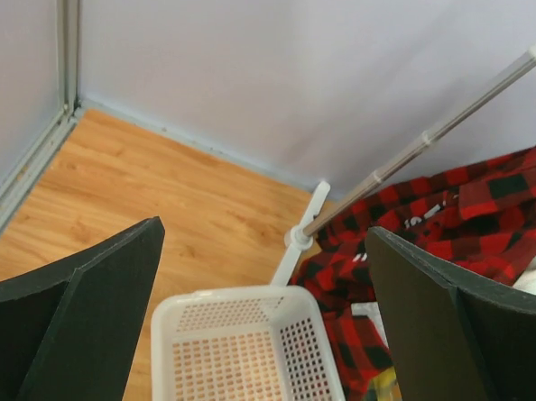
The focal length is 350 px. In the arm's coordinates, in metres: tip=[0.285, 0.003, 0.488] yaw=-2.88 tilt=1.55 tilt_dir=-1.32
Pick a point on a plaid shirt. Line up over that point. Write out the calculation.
Plaid shirt: pixel (478, 215)
Where the gripper would land: (128, 392)
Offset right in the picture: about 0.339 m
Offset up in the picture: about 0.173 m
Picture right, in the arm's axes = (cos(yaw), sin(yaw)) = (cos(-2.88), sin(-2.88)) = (-0.966, -0.259)
Picture up, in the arm's axes = (-sin(yaw), cos(yaw)) = (0.259, -0.966)
Move = offset right * picture right + offset up * picture up = 0.339 * (-0.966, -0.259) + 0.173 * (0.259, -0.966) = (-0.283, -0.255) m
Goal = tip + move = (0.285, 0.003) + (-0.283, -0.255) = (0.002, -0.252) m
Length of the move = sqrt((-0.283)^2 + (-0.255)^2) = 0.381 m
Lined up before moving (within 0.02 m)? 0.381 >= 0.02, so no
